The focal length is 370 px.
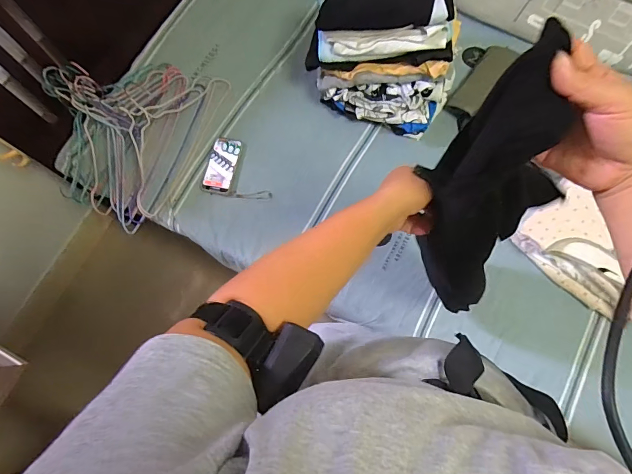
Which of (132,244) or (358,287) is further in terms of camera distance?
(132,244)

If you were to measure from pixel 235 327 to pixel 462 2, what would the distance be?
1.11m

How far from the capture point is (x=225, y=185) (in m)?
0.93

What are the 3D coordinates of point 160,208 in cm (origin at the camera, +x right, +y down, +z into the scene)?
(-38.1, -6.9, 91.3)

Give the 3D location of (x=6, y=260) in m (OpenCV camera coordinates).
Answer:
(-0.940, 0.071, 1.124)

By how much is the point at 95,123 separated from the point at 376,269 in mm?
737

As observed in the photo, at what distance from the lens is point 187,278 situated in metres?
1.68

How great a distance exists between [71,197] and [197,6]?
615 millimetres

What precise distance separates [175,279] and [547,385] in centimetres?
141.7

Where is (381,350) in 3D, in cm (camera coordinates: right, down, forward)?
(6.6, 11.4, 36.9)

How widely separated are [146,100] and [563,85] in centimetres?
91.0

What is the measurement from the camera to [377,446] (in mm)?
180

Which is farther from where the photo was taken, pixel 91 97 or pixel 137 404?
pixel 91 97

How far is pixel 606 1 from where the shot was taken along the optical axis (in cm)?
92.7

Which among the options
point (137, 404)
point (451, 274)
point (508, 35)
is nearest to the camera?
point (137, 404)

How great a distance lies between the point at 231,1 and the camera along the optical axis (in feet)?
3.49

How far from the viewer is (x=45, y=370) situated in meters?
1.29

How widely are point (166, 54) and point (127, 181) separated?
1.228 ft

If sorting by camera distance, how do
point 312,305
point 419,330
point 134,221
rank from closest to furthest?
point 312,305, point 419,330, point 134,221

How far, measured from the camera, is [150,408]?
0.20m

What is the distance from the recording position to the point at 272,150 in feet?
3.10

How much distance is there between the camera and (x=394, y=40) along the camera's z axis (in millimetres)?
777

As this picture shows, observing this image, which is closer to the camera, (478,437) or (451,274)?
(478,437)
